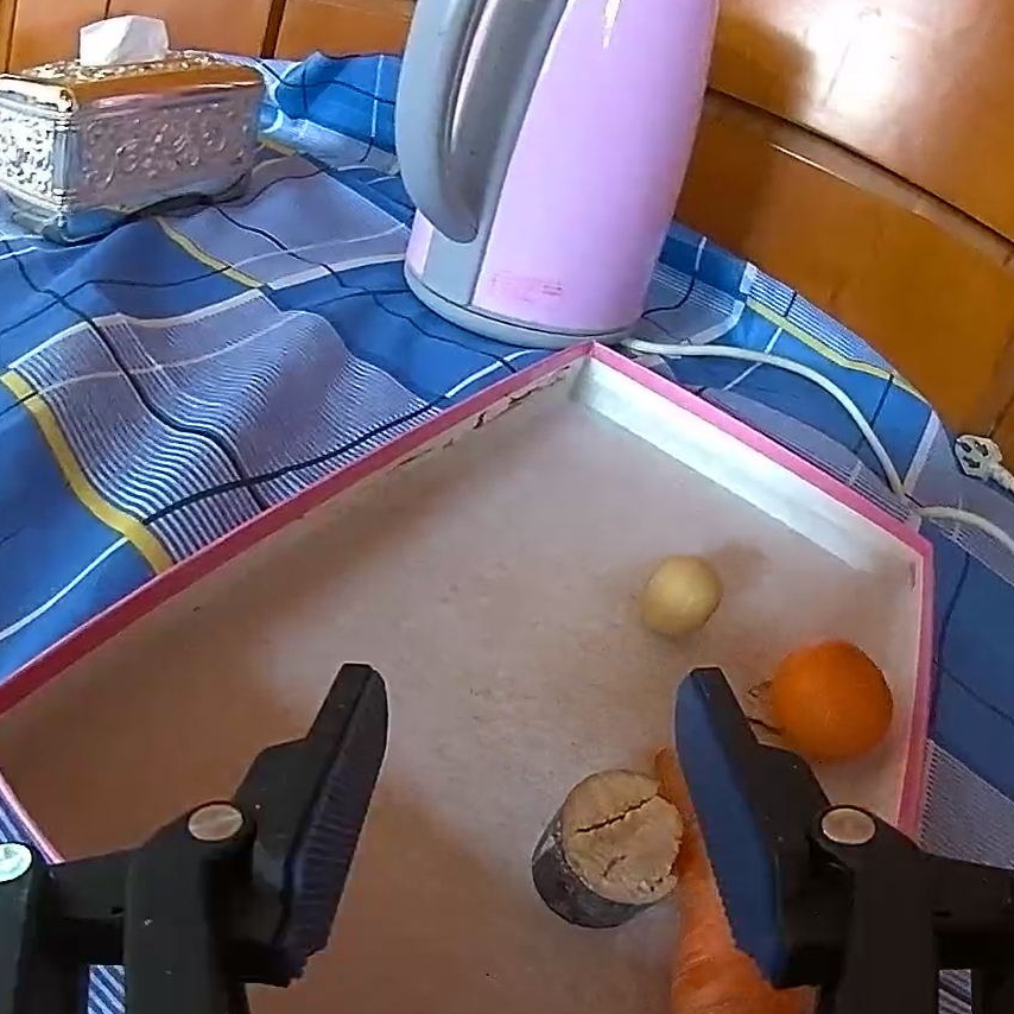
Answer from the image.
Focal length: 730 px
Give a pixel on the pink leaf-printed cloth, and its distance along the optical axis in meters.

Not in this picture.

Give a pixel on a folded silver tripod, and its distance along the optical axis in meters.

Not in the image.

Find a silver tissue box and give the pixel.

<119, 137>

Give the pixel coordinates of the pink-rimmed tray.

<159, 594>

